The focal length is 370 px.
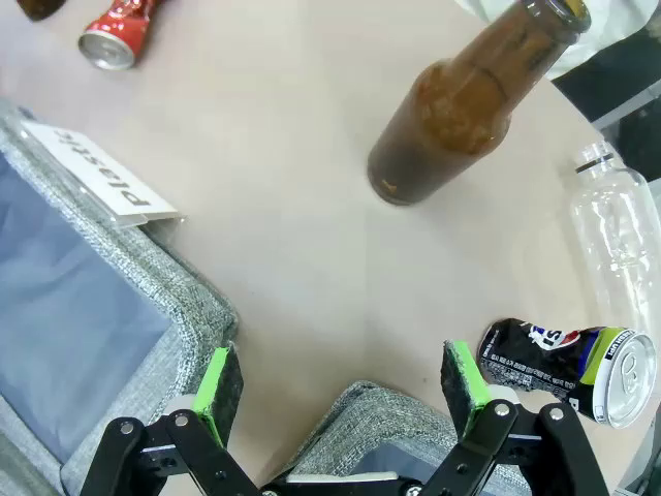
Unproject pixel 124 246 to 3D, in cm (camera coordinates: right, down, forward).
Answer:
(-9.4, -0.4, 15.3)

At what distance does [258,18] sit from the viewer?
27.9 cm

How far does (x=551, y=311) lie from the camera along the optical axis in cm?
28.1

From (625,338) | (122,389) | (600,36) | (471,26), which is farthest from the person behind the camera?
(600,36)

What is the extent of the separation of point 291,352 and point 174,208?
0.129 meters

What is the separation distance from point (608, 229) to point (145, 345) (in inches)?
16.43

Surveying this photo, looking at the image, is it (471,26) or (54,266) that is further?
(471,26)

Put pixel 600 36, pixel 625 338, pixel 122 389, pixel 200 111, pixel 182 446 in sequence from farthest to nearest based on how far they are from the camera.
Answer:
1. pixel 600 36
2. pixel 200 111
3. pixel 122 389
4. pixel 625 338
5. pixel 182 446

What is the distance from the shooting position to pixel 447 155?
178mm

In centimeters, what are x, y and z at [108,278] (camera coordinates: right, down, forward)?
(-15.4, 1.6, 22.9)

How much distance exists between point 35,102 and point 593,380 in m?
0.454

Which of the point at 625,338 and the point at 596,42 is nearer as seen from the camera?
the point at 625,338

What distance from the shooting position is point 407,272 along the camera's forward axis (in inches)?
10.51

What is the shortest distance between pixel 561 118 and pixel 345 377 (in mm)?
320

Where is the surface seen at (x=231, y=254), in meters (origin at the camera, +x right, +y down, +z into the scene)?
(-0.068, -0.001, 0.251)

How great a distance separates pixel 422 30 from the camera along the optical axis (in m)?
0.301

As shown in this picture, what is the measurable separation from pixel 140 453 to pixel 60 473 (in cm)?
23.0

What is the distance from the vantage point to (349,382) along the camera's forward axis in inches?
9.87

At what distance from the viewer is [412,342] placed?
0.261m

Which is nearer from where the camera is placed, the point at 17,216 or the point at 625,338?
the point at 625,338

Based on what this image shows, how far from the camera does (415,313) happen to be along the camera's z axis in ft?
0.865

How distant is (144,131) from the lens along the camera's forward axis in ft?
0.829

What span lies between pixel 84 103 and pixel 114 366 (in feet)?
0.695
